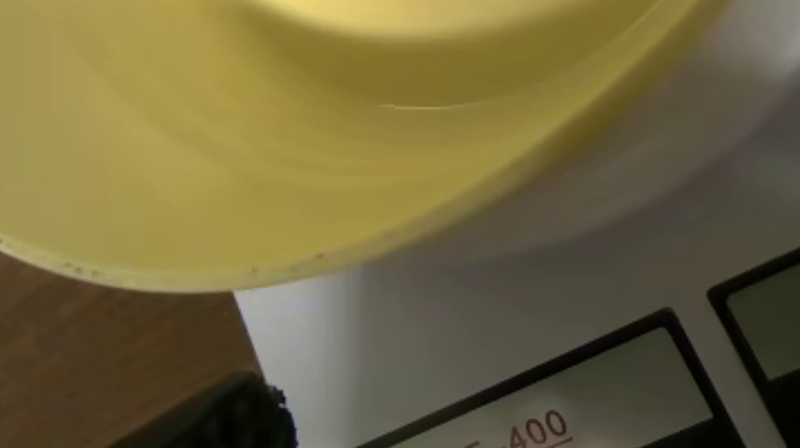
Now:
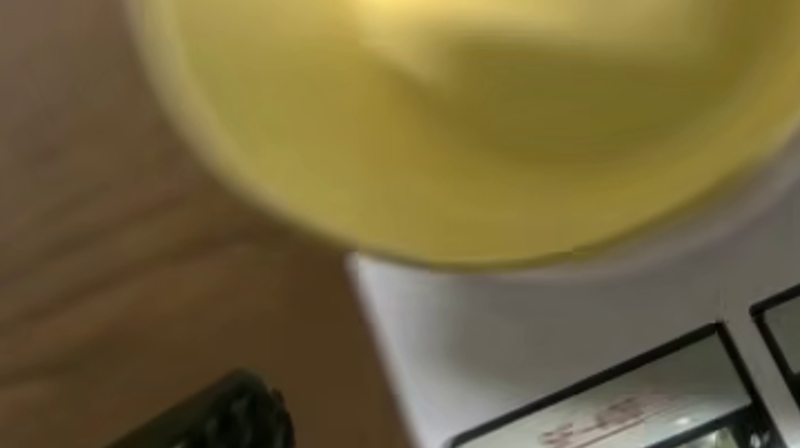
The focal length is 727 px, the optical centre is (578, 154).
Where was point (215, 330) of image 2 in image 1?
[81, 314]
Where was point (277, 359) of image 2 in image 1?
[153, 348]
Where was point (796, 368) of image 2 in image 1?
[773, 373]
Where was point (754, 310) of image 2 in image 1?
[714, 295]
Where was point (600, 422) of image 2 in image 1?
[517, 440]
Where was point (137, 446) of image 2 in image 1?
on the gripper
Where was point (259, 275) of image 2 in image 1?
hidden
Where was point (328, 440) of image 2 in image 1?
hidden
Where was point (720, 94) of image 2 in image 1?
out of view
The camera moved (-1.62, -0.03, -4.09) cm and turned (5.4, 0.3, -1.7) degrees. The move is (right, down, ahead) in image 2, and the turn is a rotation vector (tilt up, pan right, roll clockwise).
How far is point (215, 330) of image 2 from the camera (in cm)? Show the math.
In image 1: (81, 314)
Lens distortion: small
With the camera's turn undone = (81, 314) rotated by (-5.4, -0.3, 1.7) degrees = (57, 373)
Parallax in x = 57 - 215 = -158 px
Pixels from centre = 57 - 578 = -521 px
Depth = (focal length * move right - pixels from centre * move ahead) / parallax = (727 * (-1.62) - (-521) * (-4.09)) / (-158) = (-1177.74 - 2130.89) / (-158) = -3308.63 / (-158) = 20.9 cm
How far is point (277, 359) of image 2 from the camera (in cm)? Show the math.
In image 1: (153, 348)
Lens distortion: small
With the camera's turn undone = (153, 348) rotated by (-5.4, -0.3, 1.7) degrees = (128, 411)
Parallax in x = 128 - 277 = -149 px
Pixels from centre = 128 - 578 = -450 px
Depth = (focal length * move right - pixels from centre * move ahead) / parallax = (727 * (-1.62) - (-450) * (-4.09)) / (-149) = (-1177.74 - 1840.5) / (-149) = -3018.24 / (-149) = 20.3 cm
